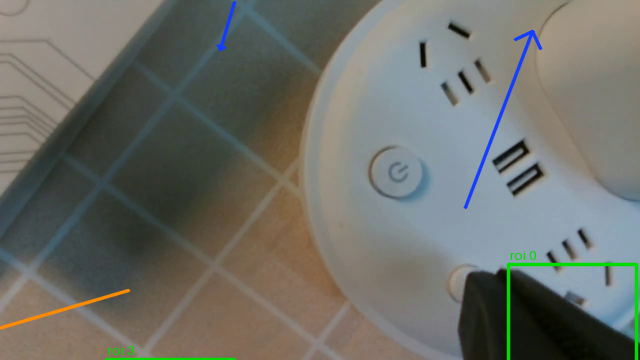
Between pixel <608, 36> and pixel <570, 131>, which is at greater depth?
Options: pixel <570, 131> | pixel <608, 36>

pixel <570, 131>

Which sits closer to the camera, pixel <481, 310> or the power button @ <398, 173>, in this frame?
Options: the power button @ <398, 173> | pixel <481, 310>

pixel <481, 310>

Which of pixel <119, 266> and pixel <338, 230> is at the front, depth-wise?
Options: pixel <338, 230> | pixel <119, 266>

pixel <338, 230>

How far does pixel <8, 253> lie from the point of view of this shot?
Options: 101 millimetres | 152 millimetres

152 millimetres

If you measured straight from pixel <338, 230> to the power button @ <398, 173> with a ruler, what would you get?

25 millimetres

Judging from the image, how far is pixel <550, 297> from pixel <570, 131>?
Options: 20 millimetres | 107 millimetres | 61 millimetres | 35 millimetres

61 millimetres

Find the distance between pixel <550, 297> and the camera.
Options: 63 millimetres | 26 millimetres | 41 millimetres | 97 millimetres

97 millimetres

